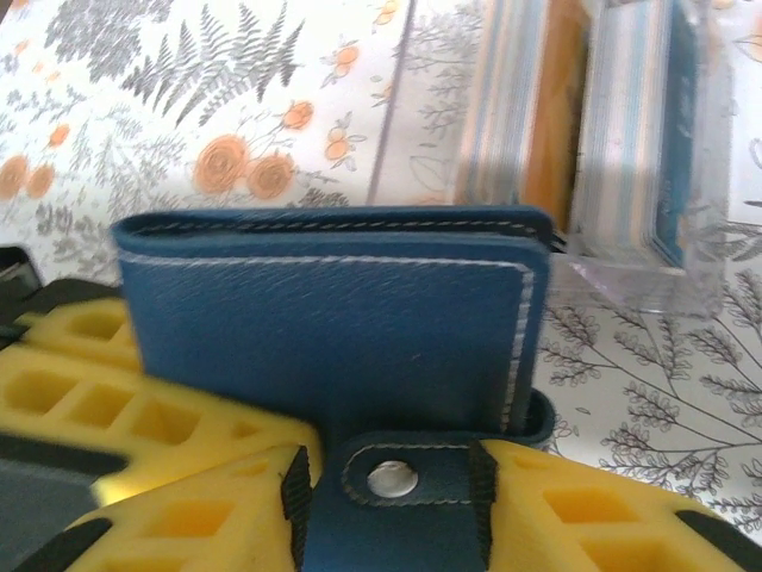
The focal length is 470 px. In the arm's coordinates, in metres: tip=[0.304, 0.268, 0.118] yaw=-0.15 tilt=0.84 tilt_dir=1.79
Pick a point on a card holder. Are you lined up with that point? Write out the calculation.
Card holder: pixel (350, 321)
Where the gripper would land if lowered straight down: (390, 462)
Offset right in the picture ~ 0.002 m
Offset up in the picture ~ 0.024 m
Picture right, in the arm's axes = (cos(yaw), sin(yaw)) = (cos(-0.15), sin(-0.15)) = (0.989, -0.149)
Picture up, in the arm's axes = (-sin(yaw), cos(yaw)) = (0.149, 0.989)
Move = offset right * picture right + offset up * picture up = 0.002 * (0.989, -0.149) + 0.024 * (0.149, 0.989) = (0.006, 0.023) m
Target = tip + move = (0.304, 0.268) + (0.006, 0.023) = (0.310, 0.291) m
Length of the move = sqrt(0.006**2 + 0.023**2) = 0.024 m
Lined up (within 0.02 m)? 0.024 >= 0.02, so no
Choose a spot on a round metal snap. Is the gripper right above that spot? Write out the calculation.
Round metal snap: pixel (393, 479)
Where the gripper would land if lowered straight down: (390, 462)
Offset right in the picture ~ 0.001 m
Offset up in the picture ~ -0.003 m
Picture right, in the arm's axes = (cos(yaw), sin(yaw)) = (cos(-0.15), sin(-0.15)) = (0.989, -0.149)
Picture up, in the arm's axes = (-sin(yaw), cos(yaw)) = (0.149, 0.989)
Move = offset right * picture right + offset up * picture up = 0.001 * (0.989, -0.149) + (-0.003) * (0.149, 0.989) = (0.001, -0.003) m
Target = tip + move = (0.304, 0.268) + (0.001, -0.003) = (0.305, 0.265) m
Length of the move = sqrt(0.001**2 + (-0.003)**2) = 0.003 m
Lined up (within 0.02 m)? 0.003 < 0.02, so yes
